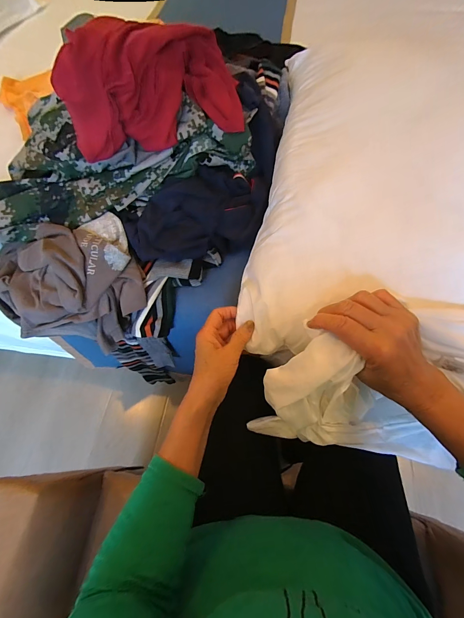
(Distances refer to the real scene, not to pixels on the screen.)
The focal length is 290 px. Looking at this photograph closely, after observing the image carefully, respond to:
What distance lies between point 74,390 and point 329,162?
1.070 meters

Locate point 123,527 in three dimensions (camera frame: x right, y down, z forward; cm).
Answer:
(-11.5, 23.3, 30.8)

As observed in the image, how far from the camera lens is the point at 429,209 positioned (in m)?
0.337

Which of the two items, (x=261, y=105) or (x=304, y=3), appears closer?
(x=261, y=105)

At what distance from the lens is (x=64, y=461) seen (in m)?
0.964

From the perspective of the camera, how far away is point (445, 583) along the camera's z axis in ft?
1.367

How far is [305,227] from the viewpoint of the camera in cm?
38.3

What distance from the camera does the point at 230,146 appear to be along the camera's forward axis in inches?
19.29

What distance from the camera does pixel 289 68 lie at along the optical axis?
0.646m

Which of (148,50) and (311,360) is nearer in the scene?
(311,360)

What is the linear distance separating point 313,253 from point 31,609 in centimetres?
58.4

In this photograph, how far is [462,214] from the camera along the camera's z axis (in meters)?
0.340

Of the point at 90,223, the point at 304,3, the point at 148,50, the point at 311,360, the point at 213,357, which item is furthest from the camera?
the point at 304,3

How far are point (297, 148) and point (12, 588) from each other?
2.339 feet

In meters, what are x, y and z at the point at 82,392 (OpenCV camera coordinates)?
(-0.536, 0.299, 1.036)

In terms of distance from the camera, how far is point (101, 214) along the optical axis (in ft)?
1.697

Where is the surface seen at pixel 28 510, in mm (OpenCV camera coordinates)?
(-265, 262, 377)

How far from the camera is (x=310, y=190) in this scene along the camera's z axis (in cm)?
39.8

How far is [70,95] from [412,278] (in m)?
0.541

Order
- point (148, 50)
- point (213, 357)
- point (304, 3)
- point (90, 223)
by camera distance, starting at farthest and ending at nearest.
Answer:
1. point (304, 3)
2. point (90, 223)
3. point (148, 50)
4. point (213, 357)

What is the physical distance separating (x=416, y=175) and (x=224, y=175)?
0.291 m

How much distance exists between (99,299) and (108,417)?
2.252 feet

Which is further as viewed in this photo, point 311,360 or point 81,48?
point 81,48
